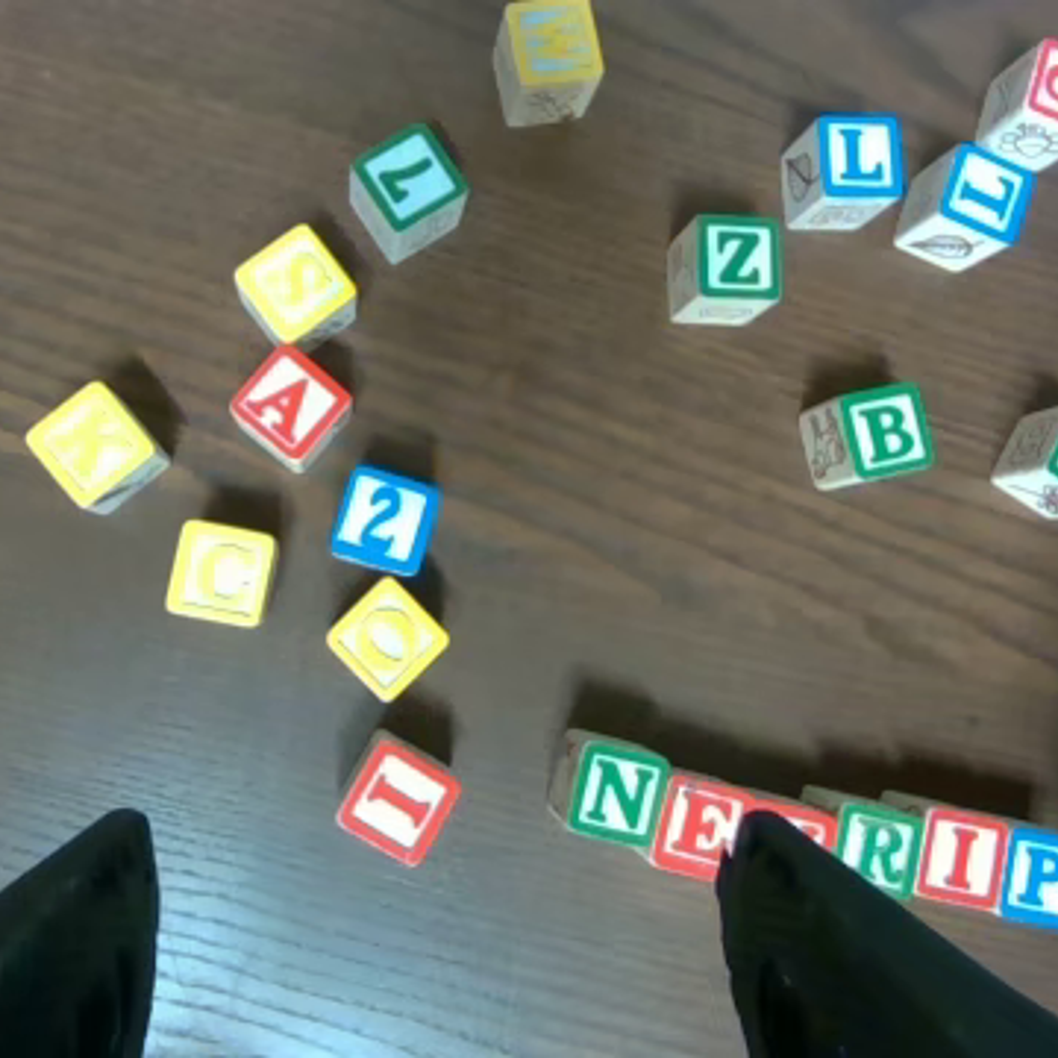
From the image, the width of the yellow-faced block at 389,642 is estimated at three centimetres.
